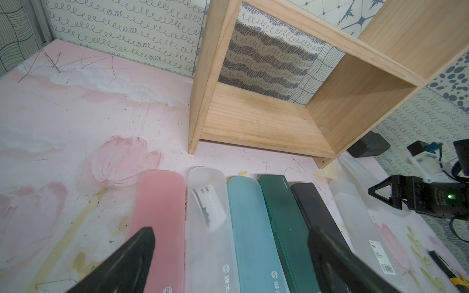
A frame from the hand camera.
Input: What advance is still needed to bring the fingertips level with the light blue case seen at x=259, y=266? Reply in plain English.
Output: Moving straight along its axis, the tool tip reaches the level of the light blue case seen at x=259, y=266 after 84 millimetres.
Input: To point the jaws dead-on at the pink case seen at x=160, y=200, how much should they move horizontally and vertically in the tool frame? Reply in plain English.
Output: The sideways and vertical offset from the gripper's axis to the pink case seen at x=160, y=200 is 114 millimetres to the left and 109 millimetres down.
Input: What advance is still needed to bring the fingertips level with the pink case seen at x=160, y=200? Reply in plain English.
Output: Moving straight along its axis, the tool tip reaches the level of the pink case seen at x=160, y=200 after 134 millimetres.
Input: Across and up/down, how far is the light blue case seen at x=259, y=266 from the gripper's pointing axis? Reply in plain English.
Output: In the gripper frame, pointing the fingers straight at the light blue case seen at x=259, y=266 calls for a shift of 44 millimetres to the right and 189 millimetres down.
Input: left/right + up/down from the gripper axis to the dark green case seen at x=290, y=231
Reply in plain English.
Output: To center the dark green case seen at x=290, y=231 on the tool axis, the gripper moves 110 millimetres to the right and 186 millimetres down.
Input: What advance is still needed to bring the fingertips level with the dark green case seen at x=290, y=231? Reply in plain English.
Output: Moving straight along its axis, the tool tip reaches the level of the dark green case seen at x=290, y=231 after 139 millimetres.
